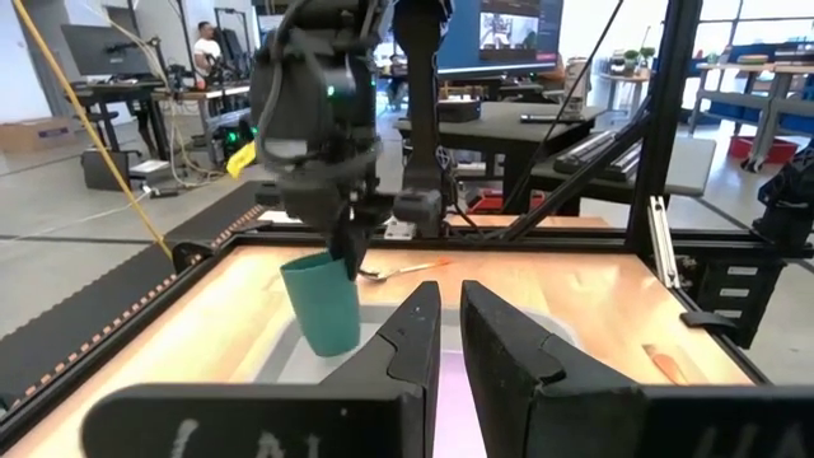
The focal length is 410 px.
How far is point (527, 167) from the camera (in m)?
1.019
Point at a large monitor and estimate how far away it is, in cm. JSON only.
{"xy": [501, 40], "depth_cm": 125.8}
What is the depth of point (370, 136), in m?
0.380
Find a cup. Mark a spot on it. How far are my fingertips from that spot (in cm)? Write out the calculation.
Where the fingertips would meet: at (448, 305), depth ≈ 11.0 cm
Cup: at (323, 294), depth ≈ 43.0 cm
Ahead = object depth - fingertip depth = 43.0 - 11.0 = 32.0 cm
Right of the fingertips ≈ -10.0 cm
Down from the fingertips ≈ 4.5 cm
Straight-line distance = sqrt(ahead^2 + right^2 + down^2) = sqrt(32.0^2 + (-10.0)^2 + 4.5^2) = 33.8 cm
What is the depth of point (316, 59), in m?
0.302
